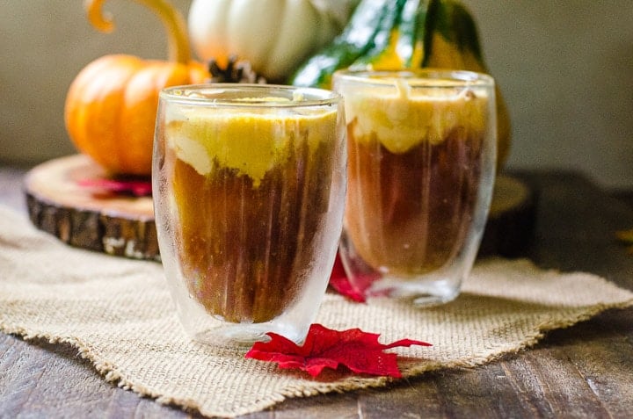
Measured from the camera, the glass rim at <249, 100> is 49.7 cm away.
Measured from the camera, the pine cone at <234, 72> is 74.1 cm away.
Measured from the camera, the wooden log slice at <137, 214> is 65.7 cm away.
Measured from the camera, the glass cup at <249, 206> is 49.5 cm away.
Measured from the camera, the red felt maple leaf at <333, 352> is 50.6 cm away.
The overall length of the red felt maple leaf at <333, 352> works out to 8.0 cm.
